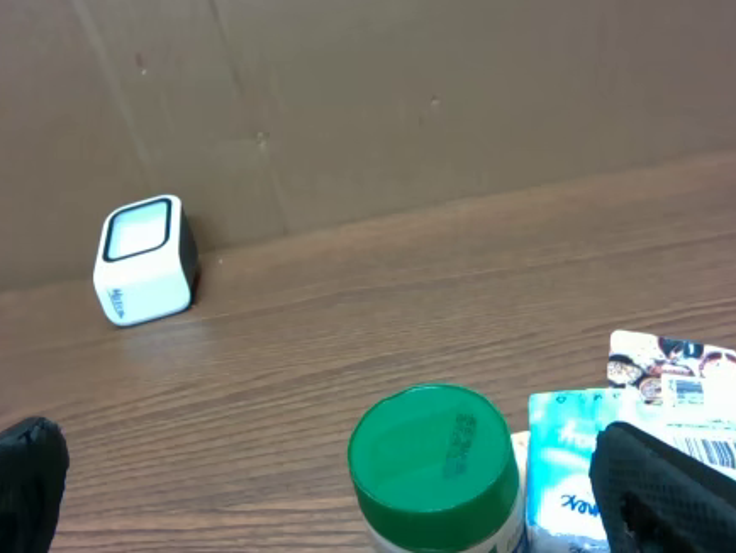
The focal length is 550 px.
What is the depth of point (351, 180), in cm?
62.5
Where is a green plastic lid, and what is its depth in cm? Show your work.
Location: (433, 469)
Edge pixels: (355, 484), (513, 453)
Apparent size = √((513 − 355)² + (484 − 453)²) = 161 px
Physical size ≈ 6.1 cm
Depth = focal length × physical size / apparent size = 550 × 6.1 / 161 = 20.8 cm
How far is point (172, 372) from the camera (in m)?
0.464
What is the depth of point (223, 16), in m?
0.558
